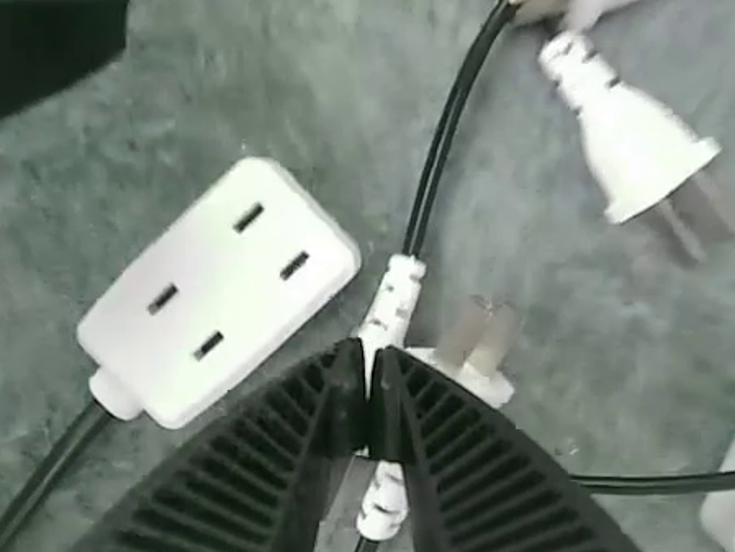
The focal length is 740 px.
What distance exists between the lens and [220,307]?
144 mm

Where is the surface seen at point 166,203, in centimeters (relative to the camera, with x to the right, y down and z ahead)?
(-4.3, -1.6, 16.1)

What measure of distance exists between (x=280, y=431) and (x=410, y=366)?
27 millimetres

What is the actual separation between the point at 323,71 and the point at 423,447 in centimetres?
8.7

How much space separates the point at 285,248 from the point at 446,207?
0.123 feet

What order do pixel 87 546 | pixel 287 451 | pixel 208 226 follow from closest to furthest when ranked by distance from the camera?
pixel 87 546
pixel 287 451
pixel 208 226

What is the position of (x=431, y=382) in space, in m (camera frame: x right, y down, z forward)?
(0.010, 0.017, 0.119)

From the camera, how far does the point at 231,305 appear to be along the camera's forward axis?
0.143 meters

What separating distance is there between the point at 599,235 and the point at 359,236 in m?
0.052

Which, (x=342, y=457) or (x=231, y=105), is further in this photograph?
(x=231, y=105)

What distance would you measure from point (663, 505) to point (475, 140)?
90mm

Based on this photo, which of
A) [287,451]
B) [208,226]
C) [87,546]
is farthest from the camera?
[208,226]

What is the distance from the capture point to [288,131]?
0.520 ft

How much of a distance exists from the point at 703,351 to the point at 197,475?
113 mm

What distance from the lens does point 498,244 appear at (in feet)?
0.521

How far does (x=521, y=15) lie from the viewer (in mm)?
147

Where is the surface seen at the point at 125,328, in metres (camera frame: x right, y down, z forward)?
(-0.046, 0.010, 0.146)

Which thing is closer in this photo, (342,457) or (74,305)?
(342,457)

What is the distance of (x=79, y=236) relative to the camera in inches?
6.41

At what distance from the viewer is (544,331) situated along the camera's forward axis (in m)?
0.160

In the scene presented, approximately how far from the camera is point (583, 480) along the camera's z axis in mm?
157

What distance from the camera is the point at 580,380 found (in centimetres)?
16.1
